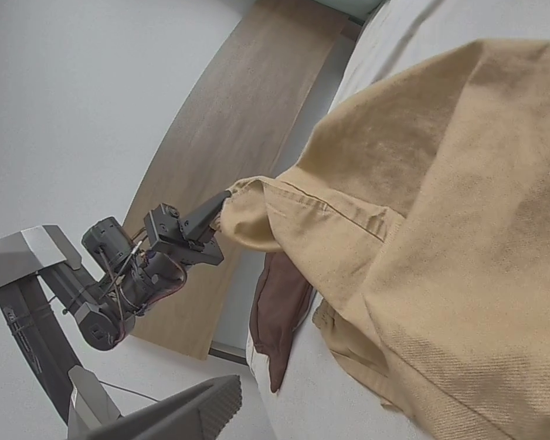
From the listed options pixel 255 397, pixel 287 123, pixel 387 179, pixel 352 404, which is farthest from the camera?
pixel 287 123

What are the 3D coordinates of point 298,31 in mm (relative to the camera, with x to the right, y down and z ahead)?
(52, -781, 1173)

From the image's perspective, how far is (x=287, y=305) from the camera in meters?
0.499

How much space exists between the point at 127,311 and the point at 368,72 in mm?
721

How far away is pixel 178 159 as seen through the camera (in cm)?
104.7

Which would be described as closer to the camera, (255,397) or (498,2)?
(498,2)

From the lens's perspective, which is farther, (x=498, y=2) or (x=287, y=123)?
(x=287, y=123)

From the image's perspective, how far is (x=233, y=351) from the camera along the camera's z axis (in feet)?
3.240

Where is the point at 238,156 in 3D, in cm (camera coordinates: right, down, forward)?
(-13.0, -21.5, 106.4)

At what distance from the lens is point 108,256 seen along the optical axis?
1.374 feet

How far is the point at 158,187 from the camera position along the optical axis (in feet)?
3.369

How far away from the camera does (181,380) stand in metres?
0.976

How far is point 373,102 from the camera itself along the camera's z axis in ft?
0.665

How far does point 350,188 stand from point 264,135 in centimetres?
89.2

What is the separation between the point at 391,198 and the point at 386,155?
0.031m

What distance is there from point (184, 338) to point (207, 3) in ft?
4.300

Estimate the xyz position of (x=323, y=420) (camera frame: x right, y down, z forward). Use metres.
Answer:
(0.040, 0.221, 0.297)

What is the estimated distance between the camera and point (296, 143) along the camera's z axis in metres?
1.156

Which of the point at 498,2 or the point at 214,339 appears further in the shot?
the point at 214,339

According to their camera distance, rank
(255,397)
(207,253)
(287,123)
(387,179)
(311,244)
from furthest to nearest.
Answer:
(287,123) → (255,397) → (207,253) → (311,244) → (387,179)

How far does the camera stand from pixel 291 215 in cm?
24.7

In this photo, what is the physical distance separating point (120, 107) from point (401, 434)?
1265 millimetres

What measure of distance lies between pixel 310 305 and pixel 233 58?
1017mm
